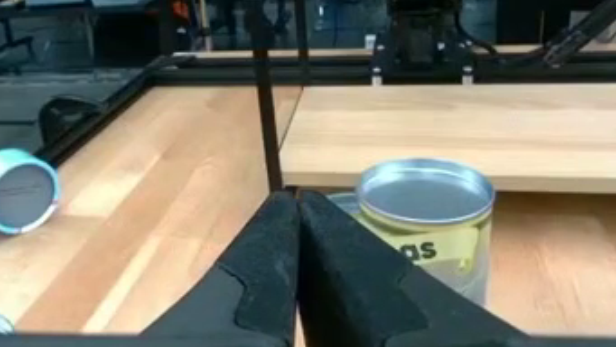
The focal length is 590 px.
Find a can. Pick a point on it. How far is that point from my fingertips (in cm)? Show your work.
Where the fingertips would meet: pixel (290, 213), depth ≈ 11.0 cm
Can: pixel (425, 197), depth ≈ 28.8 cm
Ahead = object depth - fingertip depth = 28.8 - 11.0 = 17.8 cm
Right of the fingertips ≈ 8.3 cm
Down from the fingertips ≈ 2.4 cm
Distance = sqrt(ahead^2 + right^2 + down^2) = sqrt(17.8^2 + 8.3^2 + 2.4^2) = 19.8 cm
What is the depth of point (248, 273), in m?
0.07
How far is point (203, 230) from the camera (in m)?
0.46
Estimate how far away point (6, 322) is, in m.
0.23
